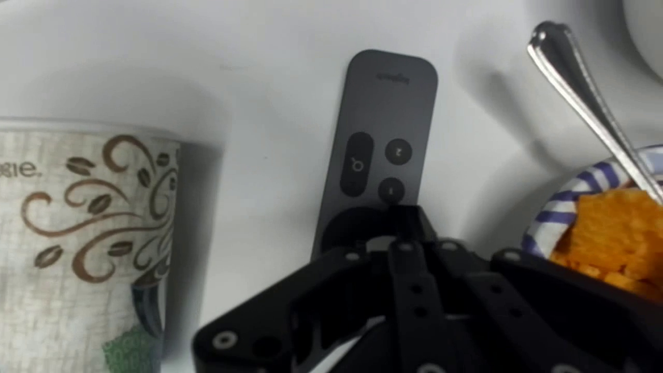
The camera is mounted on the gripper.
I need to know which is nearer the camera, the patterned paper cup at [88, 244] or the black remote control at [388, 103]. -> patterned paper cup
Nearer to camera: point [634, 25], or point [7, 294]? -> point [7, 294]
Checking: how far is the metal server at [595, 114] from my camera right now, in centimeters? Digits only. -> 15.5
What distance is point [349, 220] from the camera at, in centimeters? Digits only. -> 18.7
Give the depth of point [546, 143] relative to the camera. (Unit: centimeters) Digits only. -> 19.4
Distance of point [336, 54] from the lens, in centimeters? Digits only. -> 19.8
